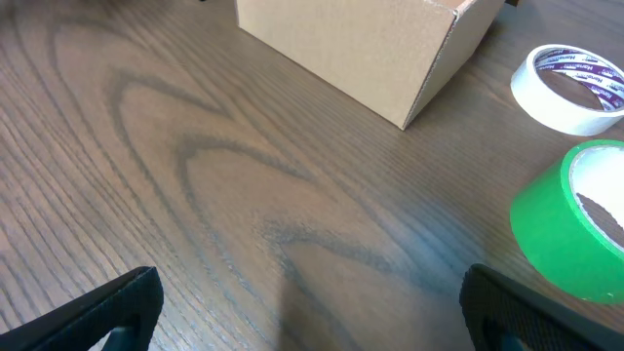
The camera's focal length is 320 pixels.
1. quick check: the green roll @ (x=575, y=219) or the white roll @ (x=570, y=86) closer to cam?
green roll
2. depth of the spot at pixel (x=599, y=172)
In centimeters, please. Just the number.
21.4
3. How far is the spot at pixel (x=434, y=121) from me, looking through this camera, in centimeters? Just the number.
26.3
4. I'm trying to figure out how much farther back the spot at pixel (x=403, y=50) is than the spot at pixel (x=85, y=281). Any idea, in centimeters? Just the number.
2.8
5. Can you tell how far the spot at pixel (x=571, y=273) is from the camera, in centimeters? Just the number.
18.1
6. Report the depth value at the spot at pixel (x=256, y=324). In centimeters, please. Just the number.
17.4
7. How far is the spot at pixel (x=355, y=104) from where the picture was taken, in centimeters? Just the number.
26.7
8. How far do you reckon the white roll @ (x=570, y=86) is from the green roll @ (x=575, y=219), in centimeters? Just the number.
20.0
